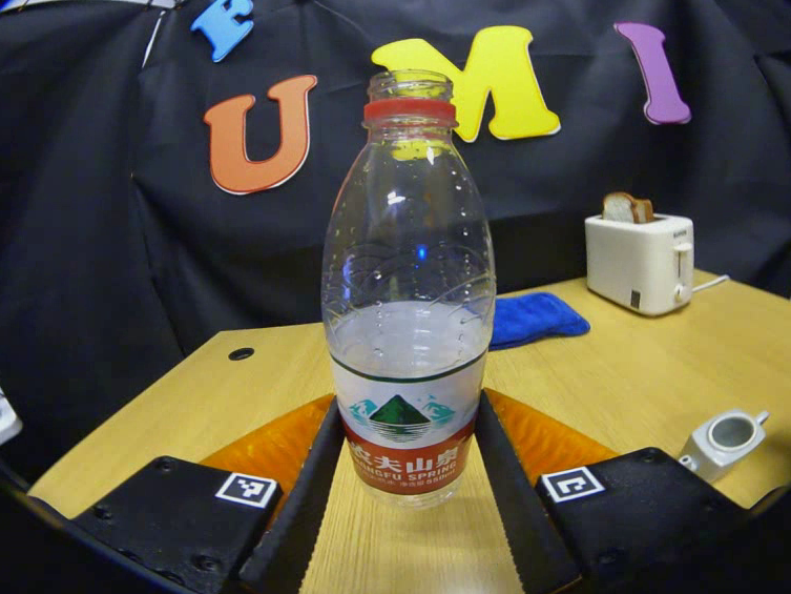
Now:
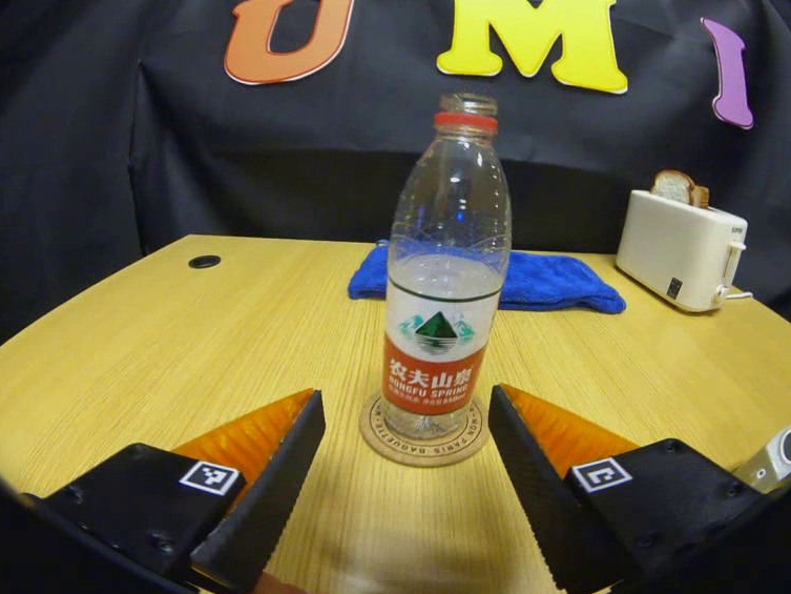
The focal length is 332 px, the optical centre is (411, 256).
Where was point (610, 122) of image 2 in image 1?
[552, 162]
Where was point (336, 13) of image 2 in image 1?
[295, 113]
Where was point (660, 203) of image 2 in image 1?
[608, 227]
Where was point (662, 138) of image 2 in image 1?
[603, 160]
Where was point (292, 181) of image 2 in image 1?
[297, 274]
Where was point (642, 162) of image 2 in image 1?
[589, 189]
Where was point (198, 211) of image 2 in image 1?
[224, 313]
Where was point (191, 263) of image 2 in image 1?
[230, 356]
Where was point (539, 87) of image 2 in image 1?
[482, 148]
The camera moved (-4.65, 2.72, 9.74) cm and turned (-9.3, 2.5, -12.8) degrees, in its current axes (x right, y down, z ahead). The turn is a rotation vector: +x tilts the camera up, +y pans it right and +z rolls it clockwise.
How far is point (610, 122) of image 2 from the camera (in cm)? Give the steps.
Match in image 1: (552, 162)
Lens distortion: too large to triangulate
Depth ≈ 44.3 cm
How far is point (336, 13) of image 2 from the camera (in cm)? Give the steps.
Match in image 1: (295, 113)
Lens distortion: too large to triangulate
Depth ≈ 43.2 cm
